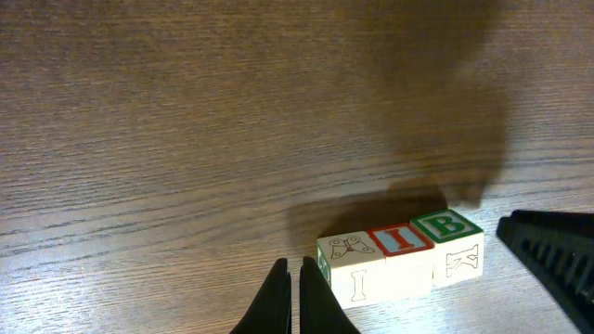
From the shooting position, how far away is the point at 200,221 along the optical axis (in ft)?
0.54

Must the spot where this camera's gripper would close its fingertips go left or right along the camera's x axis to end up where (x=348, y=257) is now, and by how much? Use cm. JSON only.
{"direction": "right", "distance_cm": 2.8}

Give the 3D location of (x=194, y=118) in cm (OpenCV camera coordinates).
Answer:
(-5.1, -2.4, 14.9)

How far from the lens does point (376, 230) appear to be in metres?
0.19

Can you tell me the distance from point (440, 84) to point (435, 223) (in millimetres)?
82

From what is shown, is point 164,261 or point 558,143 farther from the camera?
point 558,143

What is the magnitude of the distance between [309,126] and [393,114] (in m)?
0.05

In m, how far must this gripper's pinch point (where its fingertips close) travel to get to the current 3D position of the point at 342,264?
0.07

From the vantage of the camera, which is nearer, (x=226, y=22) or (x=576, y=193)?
(x=226, y=22)

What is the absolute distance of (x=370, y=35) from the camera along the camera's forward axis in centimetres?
15.3

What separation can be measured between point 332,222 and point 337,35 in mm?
104

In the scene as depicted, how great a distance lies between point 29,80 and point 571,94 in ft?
0.97

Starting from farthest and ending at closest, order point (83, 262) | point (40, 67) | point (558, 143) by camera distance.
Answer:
point (558, 143), point (83, 262), point (40, 67)

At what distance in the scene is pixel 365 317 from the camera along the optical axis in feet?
0.69

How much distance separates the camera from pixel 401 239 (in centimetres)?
17.5

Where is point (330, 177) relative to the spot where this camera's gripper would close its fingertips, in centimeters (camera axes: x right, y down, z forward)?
(2.0, -2.8, 7.8)

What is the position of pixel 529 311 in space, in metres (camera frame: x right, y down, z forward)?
(0.190, 0.118, 0.244)

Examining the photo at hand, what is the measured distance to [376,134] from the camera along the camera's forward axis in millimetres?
170

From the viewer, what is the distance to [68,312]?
0.550 ft

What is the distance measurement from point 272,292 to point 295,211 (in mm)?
103

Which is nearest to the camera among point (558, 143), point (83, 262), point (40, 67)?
point (40, 67)

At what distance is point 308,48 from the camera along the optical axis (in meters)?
0.15

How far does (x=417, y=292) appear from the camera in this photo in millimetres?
171

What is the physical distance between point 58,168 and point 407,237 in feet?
0.61

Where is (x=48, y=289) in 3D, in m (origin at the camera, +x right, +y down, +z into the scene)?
(-0.135, 0.066, 0.161)

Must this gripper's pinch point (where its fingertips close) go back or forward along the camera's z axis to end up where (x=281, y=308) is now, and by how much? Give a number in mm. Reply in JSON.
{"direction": "back", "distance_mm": 28}
